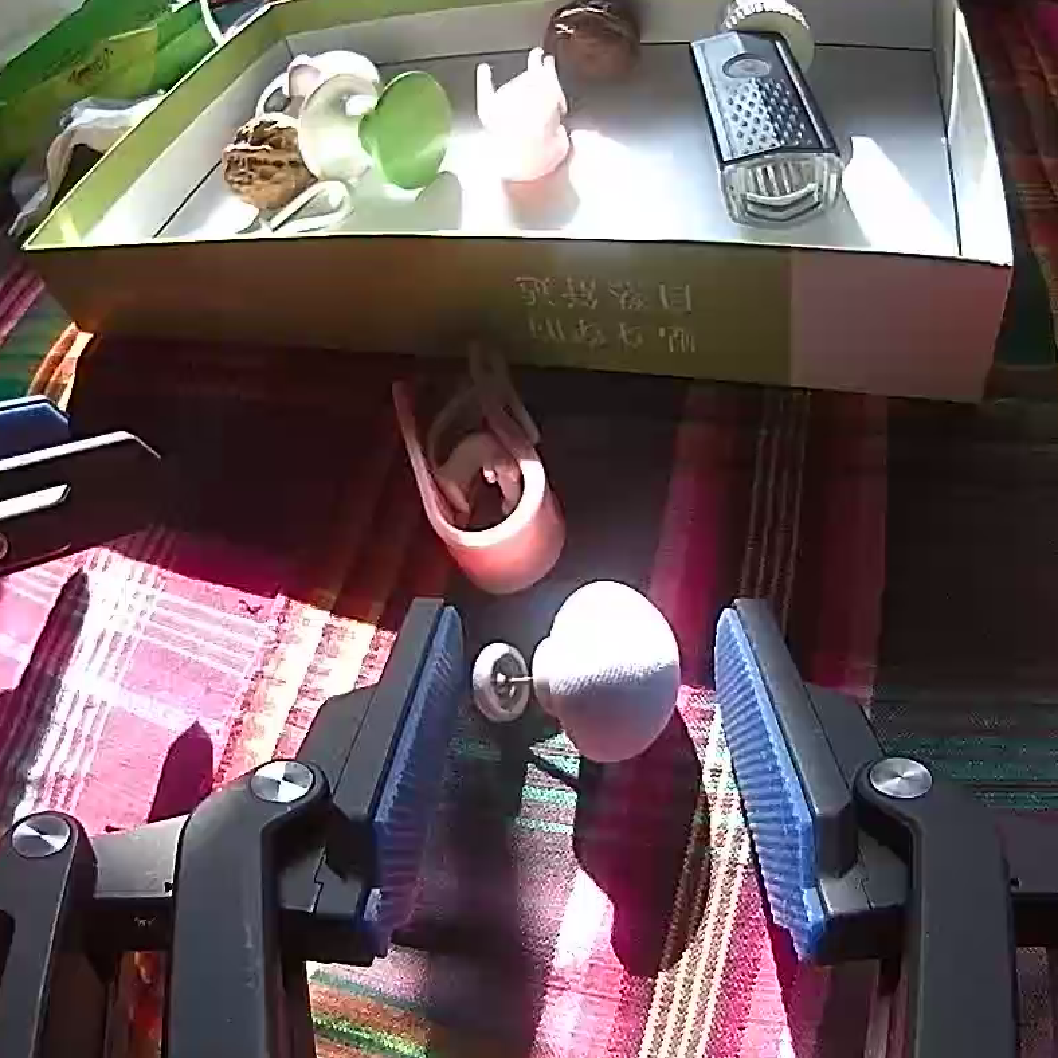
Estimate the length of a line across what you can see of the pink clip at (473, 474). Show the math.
Actual size ≈ 2.1 cm
Edges: (419, 491), (537, 456)
Size in the image = sqrt((537 - 419)^2 + (491 - 456)^2) = 123 px
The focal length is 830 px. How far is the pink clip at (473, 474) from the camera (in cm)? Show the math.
Distance from the camera = focal length * actual size / size in the image = 830 * 2.1 / 123 = 14.2 cm
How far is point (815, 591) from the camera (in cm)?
12.9
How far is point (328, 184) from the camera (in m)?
0.22
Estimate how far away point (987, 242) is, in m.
0.13
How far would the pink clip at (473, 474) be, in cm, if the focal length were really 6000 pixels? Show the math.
Distance from the camera = focal length * actual size / size in the image = 6000 * 2.1 / 123 = 102.4 cm
